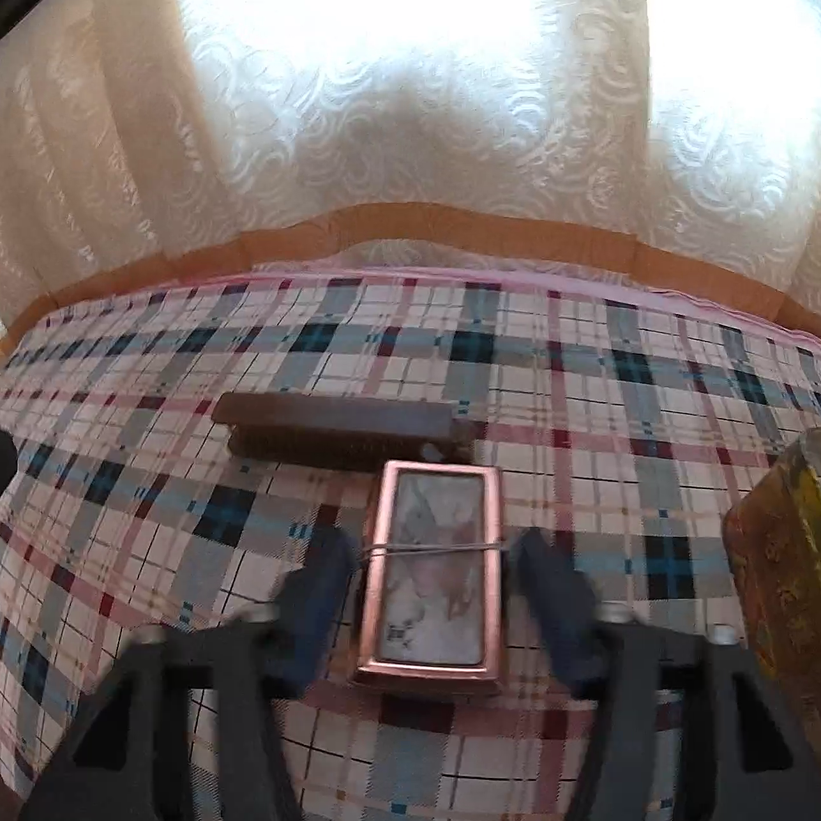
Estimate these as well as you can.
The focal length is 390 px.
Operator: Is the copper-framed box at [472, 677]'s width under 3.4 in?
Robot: yes
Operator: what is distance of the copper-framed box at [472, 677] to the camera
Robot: The depth is 8.7 cm.
